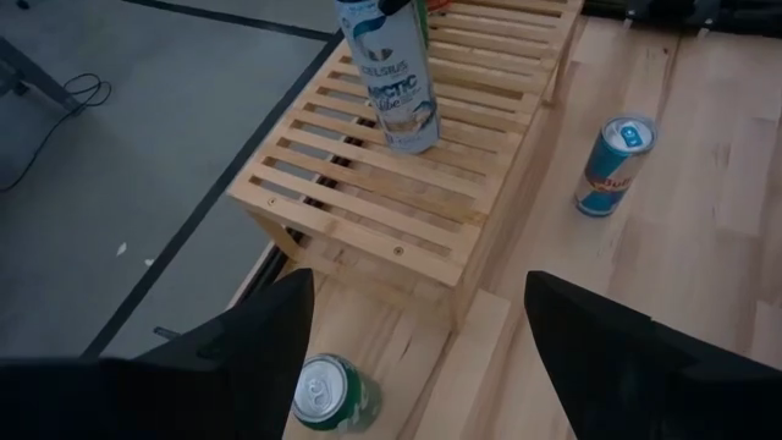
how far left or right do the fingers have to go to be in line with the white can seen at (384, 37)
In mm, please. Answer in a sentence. The left/right displacement of the white can seen at (384, 37) relative to the tool tip is 17 millimetres left.
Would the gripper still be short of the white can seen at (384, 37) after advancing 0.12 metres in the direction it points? yes
